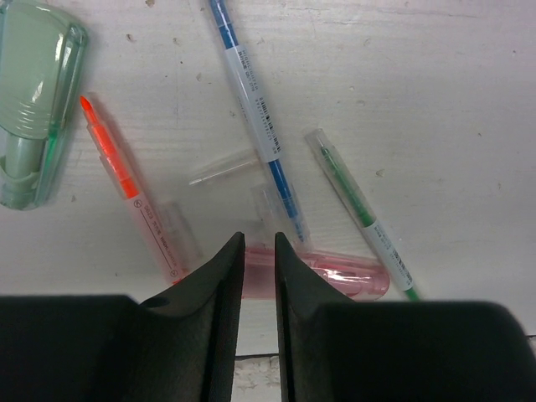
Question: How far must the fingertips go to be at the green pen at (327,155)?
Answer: approx. 2.3 in

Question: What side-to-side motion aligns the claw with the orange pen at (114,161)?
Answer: left 2.4 in

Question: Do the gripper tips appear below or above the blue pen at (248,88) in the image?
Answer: below

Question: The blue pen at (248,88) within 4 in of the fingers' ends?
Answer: yes

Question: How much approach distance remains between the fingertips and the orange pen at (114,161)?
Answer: approx. 1.1 in

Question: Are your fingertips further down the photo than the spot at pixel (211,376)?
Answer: no

